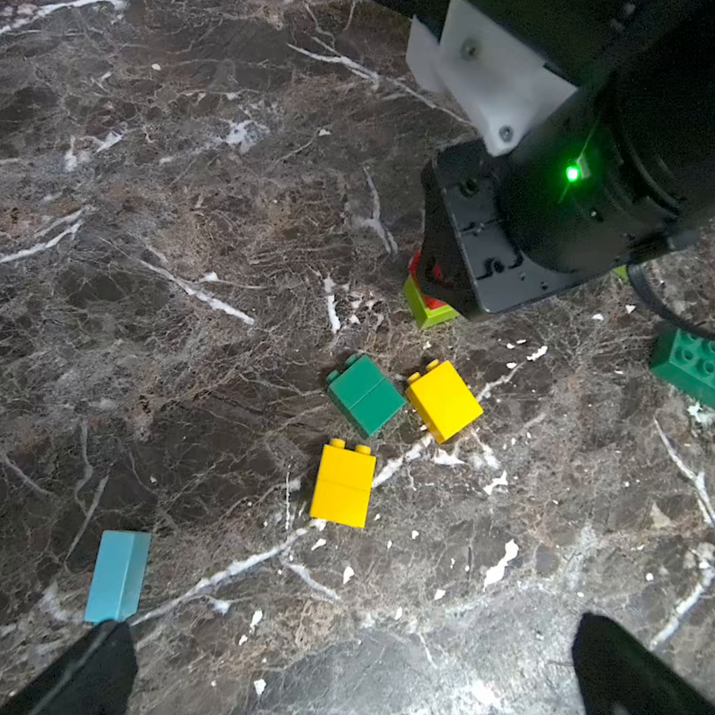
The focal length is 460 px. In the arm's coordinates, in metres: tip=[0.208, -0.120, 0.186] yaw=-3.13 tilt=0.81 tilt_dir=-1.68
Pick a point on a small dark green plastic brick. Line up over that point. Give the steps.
Small dark green plastic brick: at (709, 371)
Spot straight below the gripper: (308, 581)
Gap right in the image ≈ 0.268 m
Gap up in the image ≈ 0.122 m
Image right, in the arm's axes = (cos(yaw), sin(yaw)) = (cos(-3.13), sin(-3.13)) = (-1.000, -0.012)
Image up, in the arm's axes = (-sin(yaw), cos(yaw)) = (0.012, -1.000)
Move = gap right × image right + gap up × image up = 0.268 × (-1.000, -0.012) + 0.122 × (0.012, -1.000) = (-0.267, -0.125) m
Target = tip + move = (0.208, -0.120) + (-0.267, -0.125) = (-0.059, -0.245) m
Length of the move = √((-0.267)² + (-0.125)²) = 0.295 m
Lined up before moving (within 0.02 m)? 0.295 ≥ 0.02, so no
